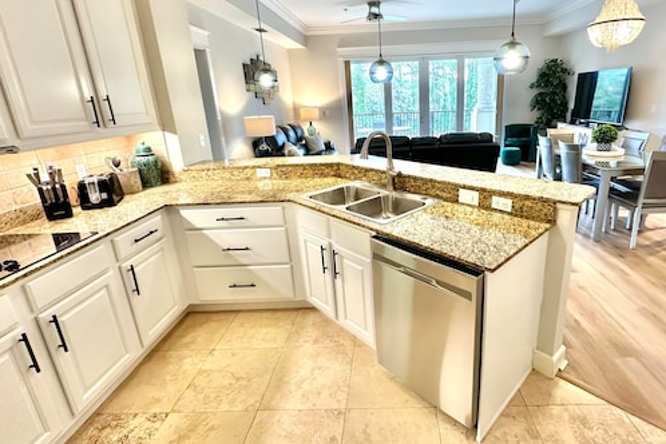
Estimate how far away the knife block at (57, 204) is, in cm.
184.8
